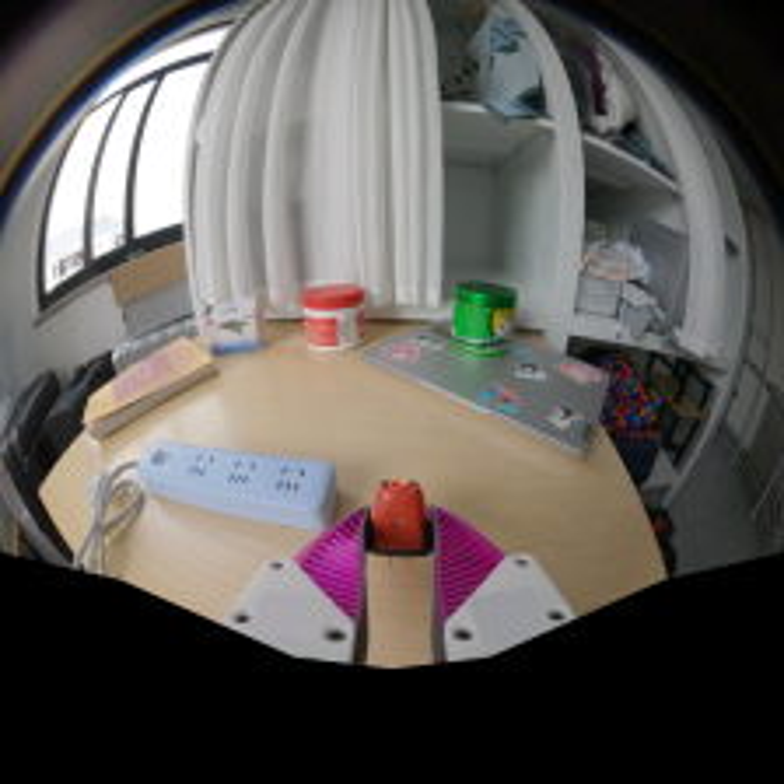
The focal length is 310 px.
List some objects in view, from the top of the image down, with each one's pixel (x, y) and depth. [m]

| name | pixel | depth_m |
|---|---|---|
| small white box | [593, 232] | 0.759 |
| white plastic bag | [617, 260] | 0.463 |
| green jar | [484, 313] | 0.379 |
| red and white jar | [334, 313] | 0.424 |
| small white box | [232, 327] | 0.450 |
| silver laptop | [551, 397] | 0.319 |
| colorful bag | [631, 411] | 0.602 |
| white power strip | [257, 488] | 0.193 |

